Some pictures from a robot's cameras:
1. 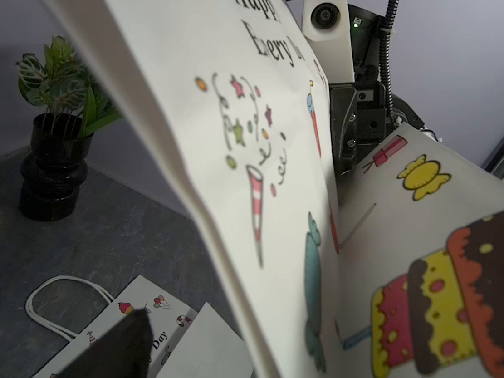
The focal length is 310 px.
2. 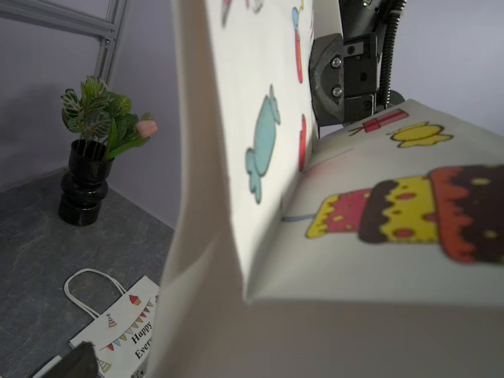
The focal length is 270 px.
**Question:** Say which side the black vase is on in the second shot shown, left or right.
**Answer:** left

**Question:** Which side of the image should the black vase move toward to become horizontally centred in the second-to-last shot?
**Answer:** right

